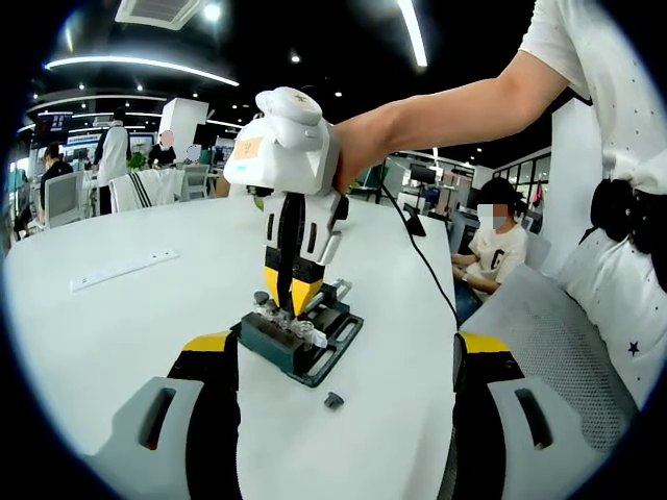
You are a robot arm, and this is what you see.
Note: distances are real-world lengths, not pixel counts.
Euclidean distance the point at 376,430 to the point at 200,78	534.4cm.
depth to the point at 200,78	285.4cm.
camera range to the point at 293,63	263.2cm.
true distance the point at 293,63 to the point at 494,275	387.0cm.
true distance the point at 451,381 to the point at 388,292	24.5cm.
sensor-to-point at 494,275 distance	88.3cm.
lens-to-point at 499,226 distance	87.3cm.
